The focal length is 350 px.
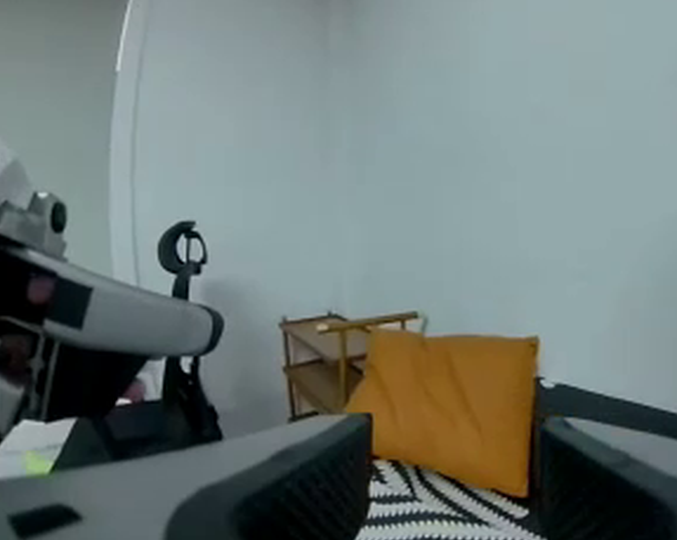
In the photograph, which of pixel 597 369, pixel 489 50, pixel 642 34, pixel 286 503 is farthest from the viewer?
pixel 489 50

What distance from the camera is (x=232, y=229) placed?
162.7cm

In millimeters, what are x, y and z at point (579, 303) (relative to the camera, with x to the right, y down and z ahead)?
(517, 80, 653)

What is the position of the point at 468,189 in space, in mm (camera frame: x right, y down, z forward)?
(359, -230, 941)

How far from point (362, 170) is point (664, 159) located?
1189mm

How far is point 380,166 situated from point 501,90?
0.62 metres

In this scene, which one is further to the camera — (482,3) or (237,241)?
(237,241)

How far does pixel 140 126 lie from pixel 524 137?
5.006 ft

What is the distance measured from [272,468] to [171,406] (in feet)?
3.96

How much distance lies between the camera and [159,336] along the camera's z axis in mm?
161

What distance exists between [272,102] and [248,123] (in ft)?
0.51

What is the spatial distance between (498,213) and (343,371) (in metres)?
0.66

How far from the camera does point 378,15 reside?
131.5 centimetres

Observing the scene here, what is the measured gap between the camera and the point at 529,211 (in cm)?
75.5

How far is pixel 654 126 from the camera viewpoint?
0.45 m

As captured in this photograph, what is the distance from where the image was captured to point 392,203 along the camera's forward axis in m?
1.31

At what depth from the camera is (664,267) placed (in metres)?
0.47

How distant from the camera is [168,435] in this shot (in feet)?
3.63

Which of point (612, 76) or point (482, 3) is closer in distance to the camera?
point (612, 76)

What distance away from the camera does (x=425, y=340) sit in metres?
0.95

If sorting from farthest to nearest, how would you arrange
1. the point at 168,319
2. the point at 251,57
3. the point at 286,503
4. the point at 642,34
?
the point at 251,57, the point at 642,34, the point at 168,319, the point at 286,503

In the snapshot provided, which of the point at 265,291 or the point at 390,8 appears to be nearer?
the point at 390,8

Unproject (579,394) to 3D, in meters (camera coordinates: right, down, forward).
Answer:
(0.511, 0.292, 0.640)
